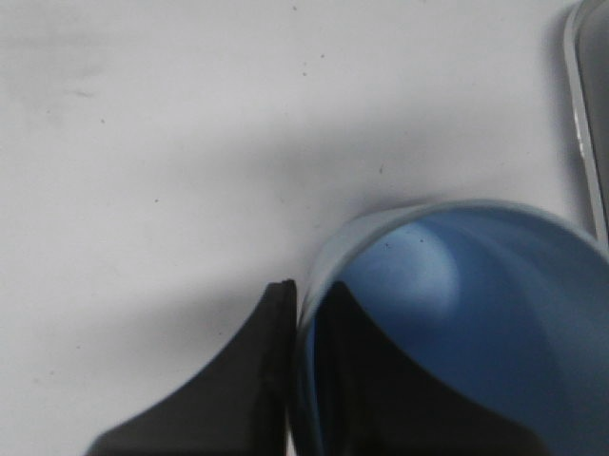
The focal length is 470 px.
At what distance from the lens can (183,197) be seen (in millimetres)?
181

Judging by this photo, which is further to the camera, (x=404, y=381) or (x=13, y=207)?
(x=13, y=207)

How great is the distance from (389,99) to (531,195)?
0.227 ft

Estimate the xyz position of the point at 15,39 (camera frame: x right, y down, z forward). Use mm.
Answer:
(-108, -63, 176)

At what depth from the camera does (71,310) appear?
0.179 metres

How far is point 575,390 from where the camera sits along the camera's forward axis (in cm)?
13.3

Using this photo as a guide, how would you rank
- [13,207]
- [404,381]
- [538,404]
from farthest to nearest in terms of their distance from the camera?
[13,207] → [538,404] → [404,381]

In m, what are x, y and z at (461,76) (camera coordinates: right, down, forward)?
(0.062, -0.052, 0.187)

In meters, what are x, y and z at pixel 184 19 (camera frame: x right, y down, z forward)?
(-0.046, -0.072, 0.179)

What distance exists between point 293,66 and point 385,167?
0.054m

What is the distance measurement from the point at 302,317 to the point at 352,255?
7.0 centimetres

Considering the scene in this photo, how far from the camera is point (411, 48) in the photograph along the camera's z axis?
7.29 inches

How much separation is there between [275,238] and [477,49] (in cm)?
11.0

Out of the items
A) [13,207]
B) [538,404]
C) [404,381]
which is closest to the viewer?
[404,381]

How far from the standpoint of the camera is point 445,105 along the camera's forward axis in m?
0.186

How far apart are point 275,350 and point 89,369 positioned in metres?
0.127

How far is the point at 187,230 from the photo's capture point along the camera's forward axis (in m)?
0.181

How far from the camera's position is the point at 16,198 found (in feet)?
0.580

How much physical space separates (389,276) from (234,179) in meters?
0.072

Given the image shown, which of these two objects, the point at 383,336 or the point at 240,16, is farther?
the point at 240,16

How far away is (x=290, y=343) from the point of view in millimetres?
93

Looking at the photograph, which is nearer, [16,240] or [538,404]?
[538,404]

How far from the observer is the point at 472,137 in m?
0.187
